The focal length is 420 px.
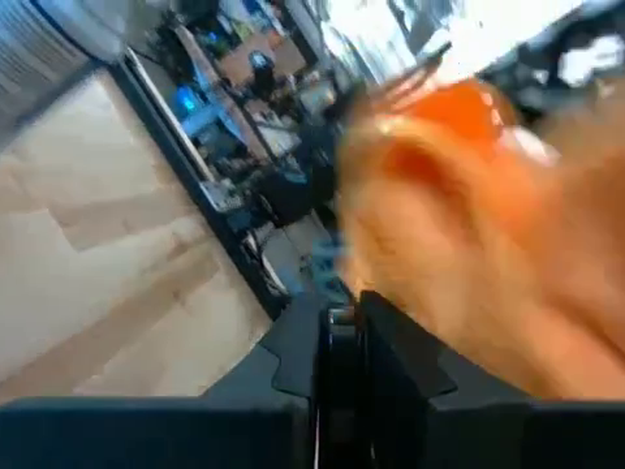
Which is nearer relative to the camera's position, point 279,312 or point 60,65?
point 60,65

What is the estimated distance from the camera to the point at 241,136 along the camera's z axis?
223.9cm

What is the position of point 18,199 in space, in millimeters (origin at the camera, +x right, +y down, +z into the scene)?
(-232, -27, 321)

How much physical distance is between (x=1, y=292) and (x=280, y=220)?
0.465m

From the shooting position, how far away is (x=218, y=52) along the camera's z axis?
2243mm

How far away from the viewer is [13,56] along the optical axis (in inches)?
6.99

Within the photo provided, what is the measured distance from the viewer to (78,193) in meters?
0.397

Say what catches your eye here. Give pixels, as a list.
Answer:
- cloth (500,223)

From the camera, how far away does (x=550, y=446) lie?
37mm

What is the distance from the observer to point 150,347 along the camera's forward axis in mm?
369

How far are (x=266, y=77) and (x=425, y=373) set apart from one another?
92.33 inches

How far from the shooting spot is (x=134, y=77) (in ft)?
2.199

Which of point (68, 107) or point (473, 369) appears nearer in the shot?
point (473, 369)

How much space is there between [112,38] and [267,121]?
232.5 cm

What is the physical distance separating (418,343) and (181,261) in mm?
477

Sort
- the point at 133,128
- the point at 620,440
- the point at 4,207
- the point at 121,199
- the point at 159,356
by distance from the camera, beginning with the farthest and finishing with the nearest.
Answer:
the point at 133,128 → the point at 121,199 → the point at 159,356 → the point at 4,207 → the point at 620,440

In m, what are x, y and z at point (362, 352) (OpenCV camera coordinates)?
(0.010, 0.025, 0.089)

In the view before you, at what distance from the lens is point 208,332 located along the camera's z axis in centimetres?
48.0
